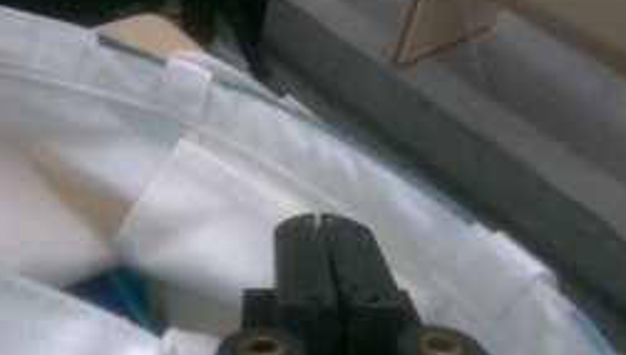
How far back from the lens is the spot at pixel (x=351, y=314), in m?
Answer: I'd say 0.076 metres.
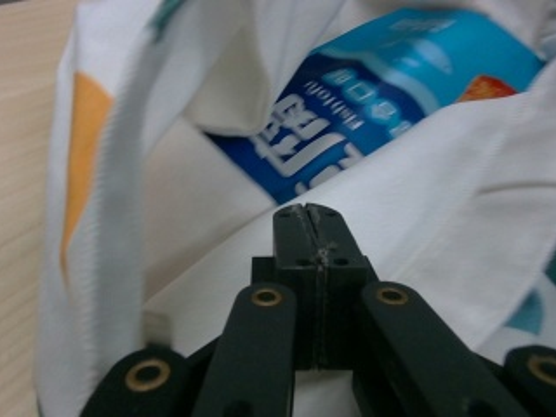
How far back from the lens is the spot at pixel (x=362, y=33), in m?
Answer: I'd say 0.230 metres.
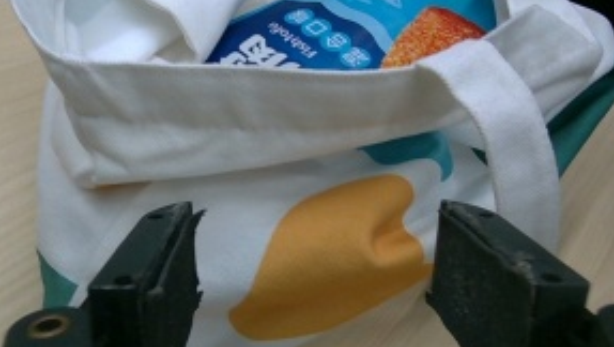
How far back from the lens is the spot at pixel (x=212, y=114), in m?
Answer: I'd say 0.155 metres.
